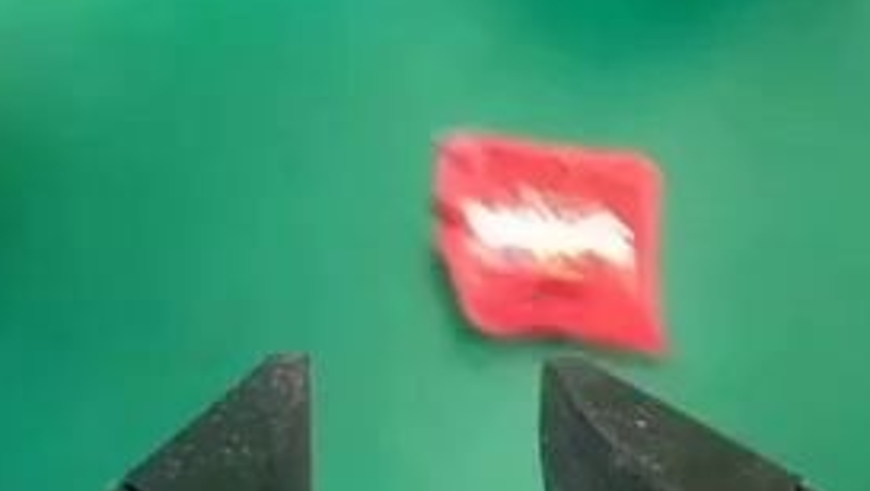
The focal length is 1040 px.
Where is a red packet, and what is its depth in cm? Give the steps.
Pixel: (543, 208)
Edges: (438, 228), (653, 253)
Apparent span = √((653 - 438)² + (253 - 228)²) = 216 px
Actual span ≈ 7.8 cm
Depth = focal length × actual span / apparent span = 1040 × 7.8 / 216 = 37.6 cm
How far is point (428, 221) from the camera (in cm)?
36.8
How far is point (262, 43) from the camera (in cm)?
38.6
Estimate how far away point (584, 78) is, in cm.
39.0
